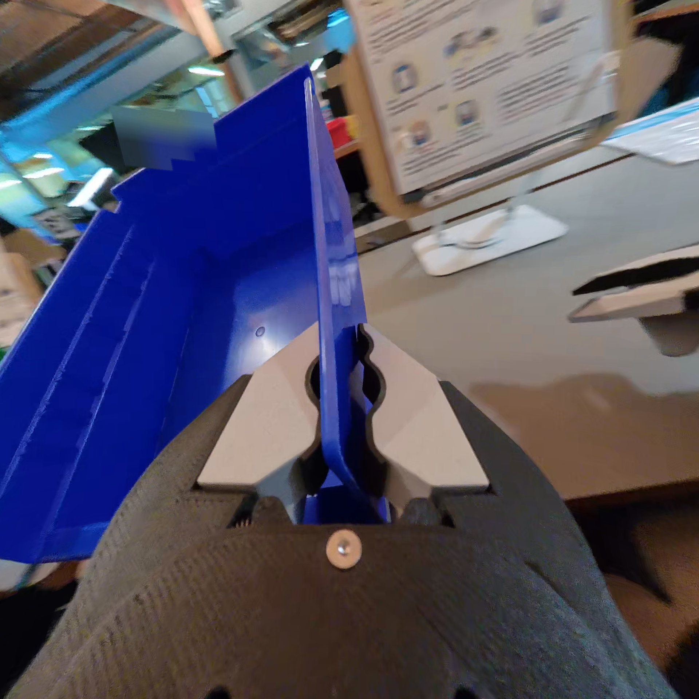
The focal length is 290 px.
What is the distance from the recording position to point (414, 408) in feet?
0.27

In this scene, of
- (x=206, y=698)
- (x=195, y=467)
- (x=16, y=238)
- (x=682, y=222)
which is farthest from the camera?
(x=16, y=238)

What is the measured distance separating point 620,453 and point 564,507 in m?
0.27

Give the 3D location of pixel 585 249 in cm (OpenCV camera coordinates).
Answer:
(35.4, -15.1, 44.1)

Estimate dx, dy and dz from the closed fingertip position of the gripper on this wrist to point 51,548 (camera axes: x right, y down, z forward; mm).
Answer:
(-160, 121, 5)

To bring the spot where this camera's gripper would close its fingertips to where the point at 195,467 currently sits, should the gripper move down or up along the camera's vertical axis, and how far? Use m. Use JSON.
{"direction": "down", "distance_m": 0.042}

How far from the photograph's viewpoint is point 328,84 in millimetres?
3243

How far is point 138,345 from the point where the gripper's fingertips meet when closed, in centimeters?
19.7

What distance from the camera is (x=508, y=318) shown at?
396mm

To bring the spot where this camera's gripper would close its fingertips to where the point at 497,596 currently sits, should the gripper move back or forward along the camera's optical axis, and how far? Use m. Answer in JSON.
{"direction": "back", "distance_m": 0.108}

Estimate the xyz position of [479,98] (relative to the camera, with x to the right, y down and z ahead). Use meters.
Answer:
(0.169, -0.328, 0.383)

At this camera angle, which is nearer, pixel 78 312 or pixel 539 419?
pixel 78 312

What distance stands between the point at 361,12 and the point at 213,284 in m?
0.40

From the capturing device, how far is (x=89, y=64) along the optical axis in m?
4.82

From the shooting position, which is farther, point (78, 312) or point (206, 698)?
point (78, 312)

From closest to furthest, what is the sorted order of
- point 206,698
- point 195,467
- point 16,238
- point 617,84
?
1. point 206,698
2. point 195,467
3. point 617,84
4. point 16,238

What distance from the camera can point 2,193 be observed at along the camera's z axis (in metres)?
4.92

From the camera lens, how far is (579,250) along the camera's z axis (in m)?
0.44

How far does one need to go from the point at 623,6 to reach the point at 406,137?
10.90 inches

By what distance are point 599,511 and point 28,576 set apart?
0.62m

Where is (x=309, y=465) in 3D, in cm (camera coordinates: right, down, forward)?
(-0.9, 2.8, 7.0)

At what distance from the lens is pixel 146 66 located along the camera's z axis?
4912 millimetres

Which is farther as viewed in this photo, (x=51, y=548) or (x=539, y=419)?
(x=539, y=419)

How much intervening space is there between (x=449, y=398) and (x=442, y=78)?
18.87 inches

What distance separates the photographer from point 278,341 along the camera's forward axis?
23.2cm

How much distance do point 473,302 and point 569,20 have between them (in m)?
0.34

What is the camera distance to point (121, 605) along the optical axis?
0.147 feet
